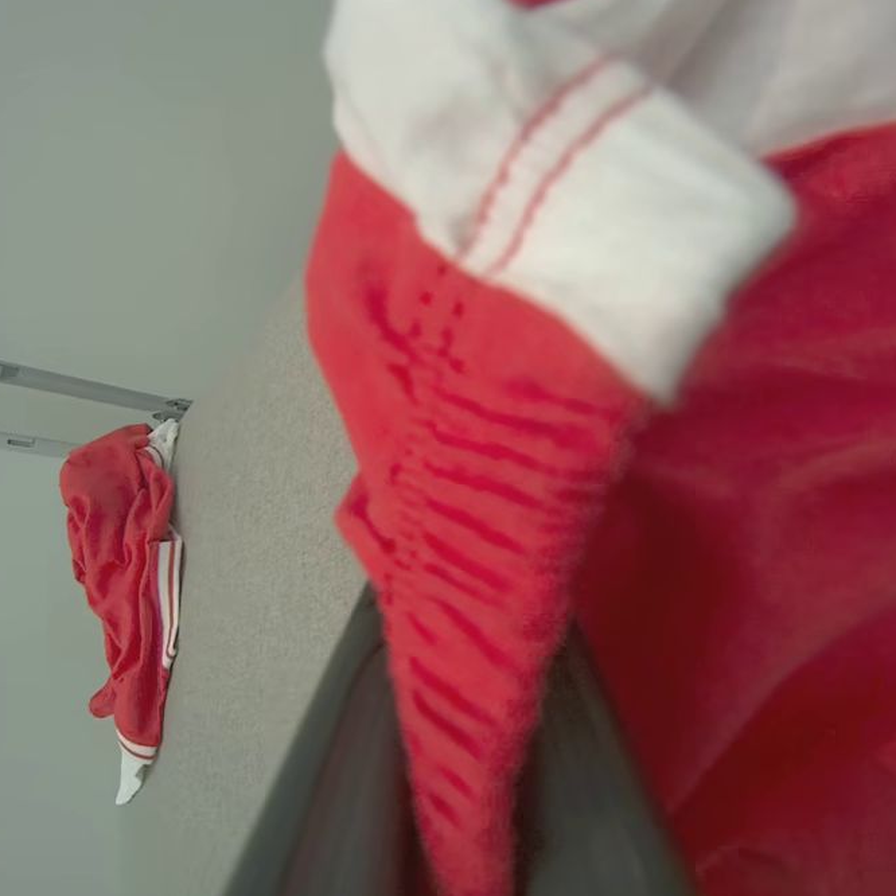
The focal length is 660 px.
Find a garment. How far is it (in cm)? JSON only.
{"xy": [117, 487], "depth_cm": 53.3}
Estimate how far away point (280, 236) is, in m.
0.791
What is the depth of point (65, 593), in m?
0.955
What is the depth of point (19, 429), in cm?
100.7
